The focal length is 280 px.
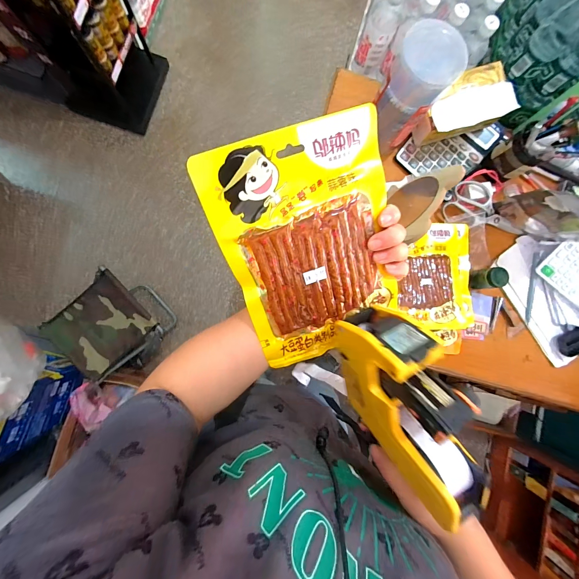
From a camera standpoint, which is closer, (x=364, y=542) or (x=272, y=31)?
(x=364, y=542)

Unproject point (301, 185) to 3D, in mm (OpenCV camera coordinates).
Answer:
(10, -90, 238)

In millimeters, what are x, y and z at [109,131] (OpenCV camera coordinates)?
(-814, -716, 1253)

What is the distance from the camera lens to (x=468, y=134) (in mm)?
602

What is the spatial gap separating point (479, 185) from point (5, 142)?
1815 millimetres

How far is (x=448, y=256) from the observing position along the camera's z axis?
1.900ft

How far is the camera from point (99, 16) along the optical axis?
92.0 centimetres

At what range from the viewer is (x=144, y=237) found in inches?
49.43

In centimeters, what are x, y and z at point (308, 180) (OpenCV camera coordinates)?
(1.6, -9.4, 23.8)

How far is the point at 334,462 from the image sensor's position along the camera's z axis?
286 mm

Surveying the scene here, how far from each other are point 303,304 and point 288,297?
0.056ft

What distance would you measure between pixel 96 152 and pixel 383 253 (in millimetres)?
1493

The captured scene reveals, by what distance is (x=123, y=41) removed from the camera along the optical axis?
1.050m

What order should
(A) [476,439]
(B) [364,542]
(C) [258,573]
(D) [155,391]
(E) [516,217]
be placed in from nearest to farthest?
(C) [258,573], (B) [364,542], (D) [155,391], (E) [516,217], (A) [476,439]

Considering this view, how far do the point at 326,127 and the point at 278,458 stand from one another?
27.2 centimetres

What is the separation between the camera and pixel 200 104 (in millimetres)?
1328

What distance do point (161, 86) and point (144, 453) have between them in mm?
1556

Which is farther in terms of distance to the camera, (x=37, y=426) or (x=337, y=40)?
(x=337, y=40)

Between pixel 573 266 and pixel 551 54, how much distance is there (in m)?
0.408

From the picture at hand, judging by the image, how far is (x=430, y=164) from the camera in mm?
597

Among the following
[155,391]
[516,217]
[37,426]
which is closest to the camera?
[155,391]

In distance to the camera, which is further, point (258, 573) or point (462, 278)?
point (462, 278)

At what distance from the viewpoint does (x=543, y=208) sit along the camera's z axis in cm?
48.9
